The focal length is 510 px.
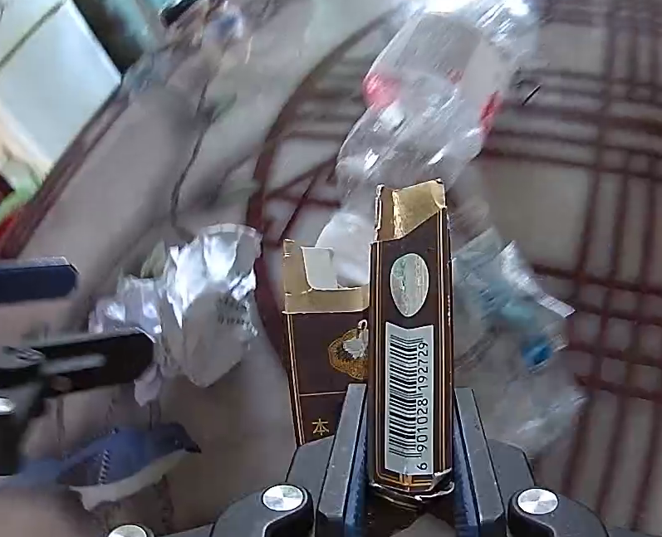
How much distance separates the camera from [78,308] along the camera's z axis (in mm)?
292

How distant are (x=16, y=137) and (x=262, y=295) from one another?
66.46 inches

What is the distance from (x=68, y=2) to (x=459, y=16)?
1822mm

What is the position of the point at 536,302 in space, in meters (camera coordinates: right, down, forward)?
(0.070, 0.012, 0.166)

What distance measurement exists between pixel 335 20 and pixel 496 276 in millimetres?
286

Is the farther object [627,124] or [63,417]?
[63,417]

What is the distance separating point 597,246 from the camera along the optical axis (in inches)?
7.89

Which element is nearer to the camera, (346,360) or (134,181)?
(346,360)

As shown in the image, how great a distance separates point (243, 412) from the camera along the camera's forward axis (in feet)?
0.709

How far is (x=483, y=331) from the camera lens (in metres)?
0.182

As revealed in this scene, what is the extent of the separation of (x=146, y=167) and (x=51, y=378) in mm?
243

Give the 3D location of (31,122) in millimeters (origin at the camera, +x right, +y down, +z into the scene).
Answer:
(-1054, -495, 1512)

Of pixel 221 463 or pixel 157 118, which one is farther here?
pixel 157 118

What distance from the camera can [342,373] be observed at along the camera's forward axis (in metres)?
0.131

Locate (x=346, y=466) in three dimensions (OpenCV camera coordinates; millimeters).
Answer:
(2, 36, 88)

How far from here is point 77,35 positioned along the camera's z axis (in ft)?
5.157

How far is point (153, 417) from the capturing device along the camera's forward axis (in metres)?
0.231

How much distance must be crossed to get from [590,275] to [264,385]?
148 millimetres

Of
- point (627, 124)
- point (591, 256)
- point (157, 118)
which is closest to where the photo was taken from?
point (591, 256)

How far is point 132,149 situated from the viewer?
1.211 feet

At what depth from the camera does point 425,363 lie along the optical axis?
0.103 meters

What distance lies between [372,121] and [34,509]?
26.6 centimetres

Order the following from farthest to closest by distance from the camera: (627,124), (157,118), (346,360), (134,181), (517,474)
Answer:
(157,118), (134,181), (627,124), (346,360), (517,474)
